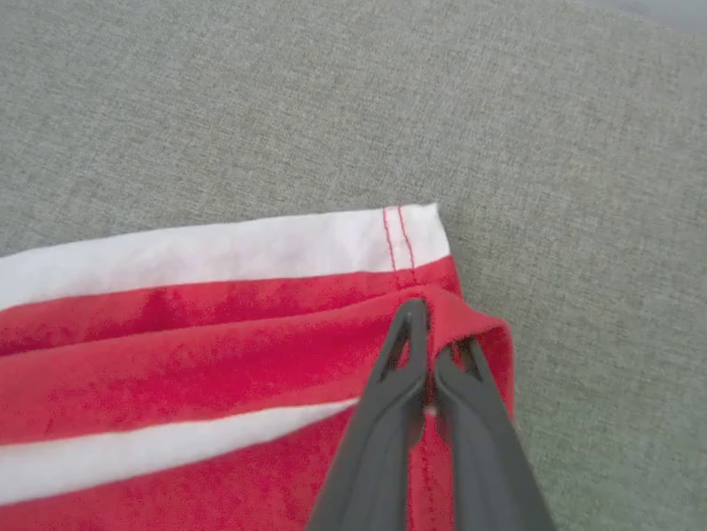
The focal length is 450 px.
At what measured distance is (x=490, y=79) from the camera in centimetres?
14.6

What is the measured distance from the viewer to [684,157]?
0.123 meters

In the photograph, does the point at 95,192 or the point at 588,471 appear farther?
the point at 95,192

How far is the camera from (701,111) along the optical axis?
0.128 metres

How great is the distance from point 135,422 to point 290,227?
7.1 centimetres

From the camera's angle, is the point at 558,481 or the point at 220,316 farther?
the point at 220,316

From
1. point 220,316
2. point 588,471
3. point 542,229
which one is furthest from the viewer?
point 220,316

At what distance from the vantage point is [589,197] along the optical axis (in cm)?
12.4

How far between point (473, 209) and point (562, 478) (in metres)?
0.079

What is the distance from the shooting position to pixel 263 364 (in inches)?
5.28

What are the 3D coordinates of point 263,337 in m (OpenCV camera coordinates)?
(-0.025, 0.021, 0.134)

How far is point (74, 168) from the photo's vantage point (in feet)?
0.565

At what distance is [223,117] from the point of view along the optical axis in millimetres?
164

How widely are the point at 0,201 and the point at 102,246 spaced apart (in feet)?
0.158

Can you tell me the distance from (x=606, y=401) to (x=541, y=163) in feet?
0.238

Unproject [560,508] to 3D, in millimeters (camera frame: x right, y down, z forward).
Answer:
(52, 62, 103)

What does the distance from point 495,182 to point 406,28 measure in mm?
69

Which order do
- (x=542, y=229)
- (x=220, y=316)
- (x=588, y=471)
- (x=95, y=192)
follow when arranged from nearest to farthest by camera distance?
(x=588, y=471) → (x=542, y=229) → (x=220, y=316) → (x=95, y=192)

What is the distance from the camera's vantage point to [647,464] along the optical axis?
3.94 inches

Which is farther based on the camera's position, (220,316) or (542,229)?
(220,316)

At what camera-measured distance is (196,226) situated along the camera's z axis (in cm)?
15.3

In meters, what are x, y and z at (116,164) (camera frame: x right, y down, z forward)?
(-0.080, -0.034, 0.168)

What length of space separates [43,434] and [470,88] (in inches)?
6.52
